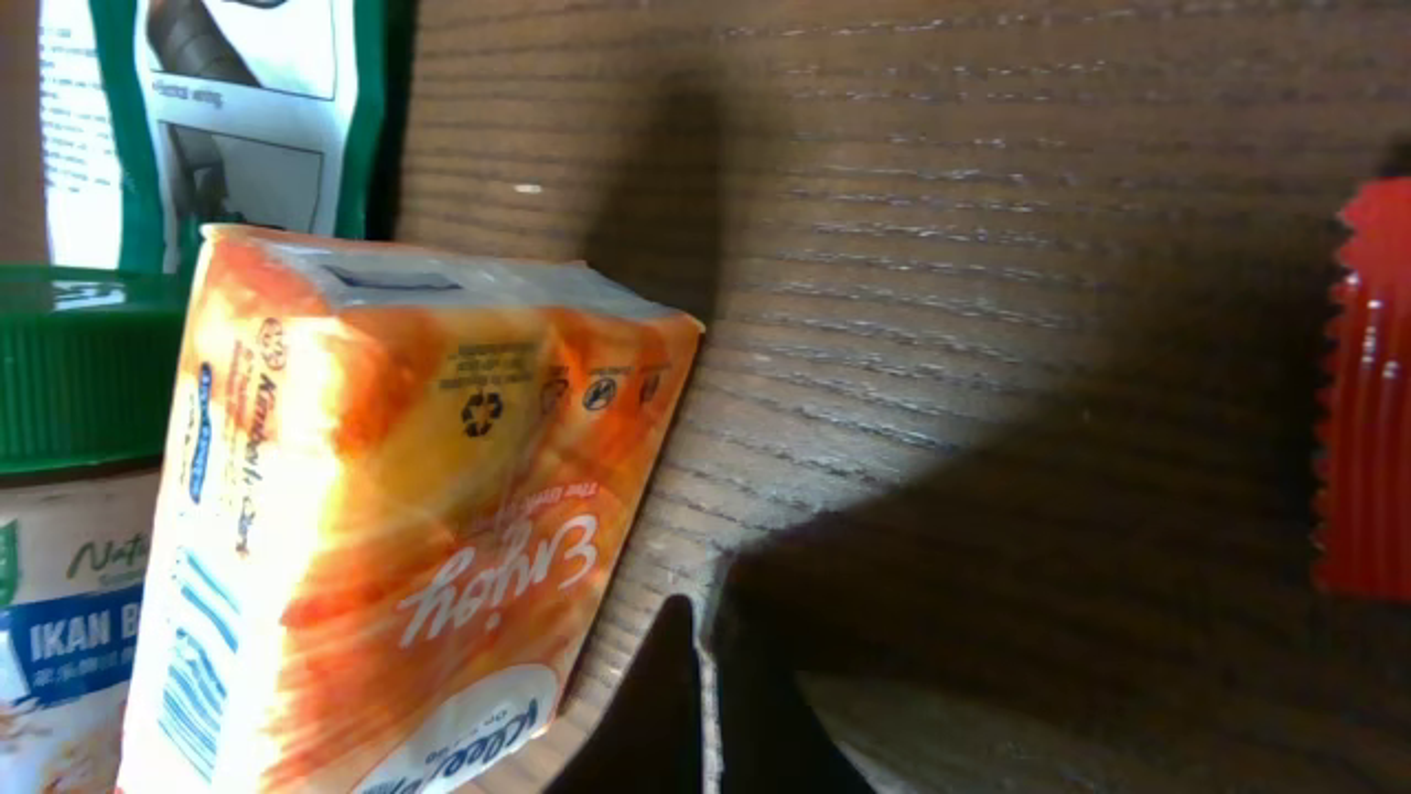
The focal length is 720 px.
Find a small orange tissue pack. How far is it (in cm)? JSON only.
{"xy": [428, 393], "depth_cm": 6.1}
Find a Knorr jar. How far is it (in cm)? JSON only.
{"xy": [91, 320], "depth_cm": 9.9}
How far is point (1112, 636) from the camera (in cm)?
7.3
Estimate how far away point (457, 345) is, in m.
0.062
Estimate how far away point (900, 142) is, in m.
0.081
